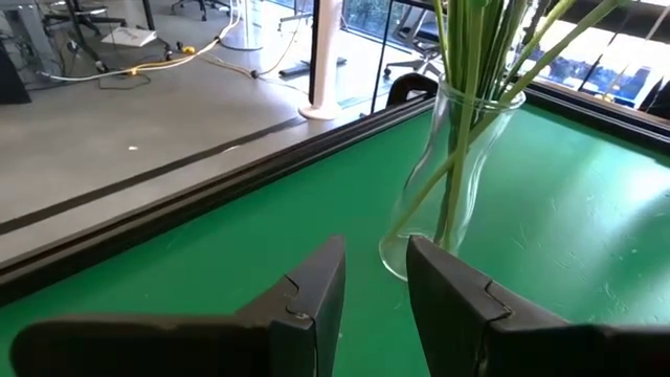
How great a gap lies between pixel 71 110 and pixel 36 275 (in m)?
2.267

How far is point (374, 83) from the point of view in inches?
101.40

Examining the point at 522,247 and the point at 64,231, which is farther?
the point at 64,231

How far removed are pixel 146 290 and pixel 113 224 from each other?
0.199ft

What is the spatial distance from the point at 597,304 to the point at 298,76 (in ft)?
8.802

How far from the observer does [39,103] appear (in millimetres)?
1969

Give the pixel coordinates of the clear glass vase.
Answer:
[450,167]

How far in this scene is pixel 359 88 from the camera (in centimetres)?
249.0

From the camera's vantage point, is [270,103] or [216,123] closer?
[216,123]

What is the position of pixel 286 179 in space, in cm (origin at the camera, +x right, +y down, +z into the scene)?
(-5.2, -1.2, 34.1)

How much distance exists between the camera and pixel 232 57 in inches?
112.64

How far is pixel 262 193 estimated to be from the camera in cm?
32.0

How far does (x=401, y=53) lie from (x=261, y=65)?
3.775 feet

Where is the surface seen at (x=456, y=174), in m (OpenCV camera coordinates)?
(0.072, -0.011, 0.205)

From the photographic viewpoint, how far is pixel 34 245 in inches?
47.37

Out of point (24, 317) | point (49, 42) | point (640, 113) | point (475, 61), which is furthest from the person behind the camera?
point (49, 42)

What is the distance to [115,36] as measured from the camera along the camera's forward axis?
267.6cm

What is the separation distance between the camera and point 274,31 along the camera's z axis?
11.118 feet
